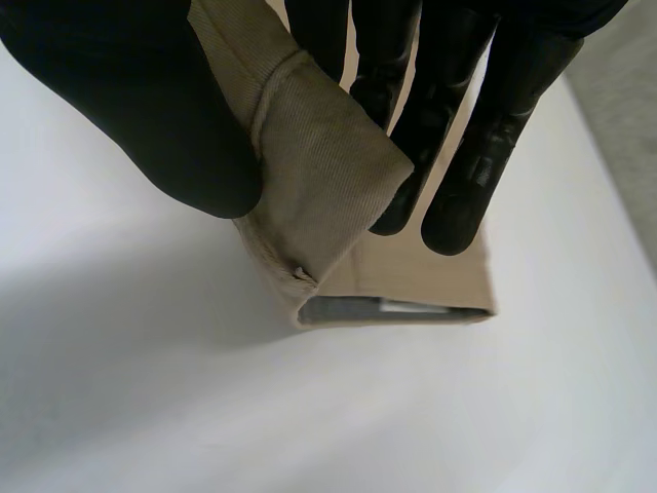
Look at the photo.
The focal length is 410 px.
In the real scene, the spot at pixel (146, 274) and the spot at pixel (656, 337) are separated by 70.5 centimeters, point to point.
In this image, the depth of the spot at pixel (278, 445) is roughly 24.5 centimeters.
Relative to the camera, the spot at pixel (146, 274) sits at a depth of 23.5 centimeters.
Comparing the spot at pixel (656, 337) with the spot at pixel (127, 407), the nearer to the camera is the spot at pixel (127, 407).
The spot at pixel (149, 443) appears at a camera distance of 21.3 centimeters.
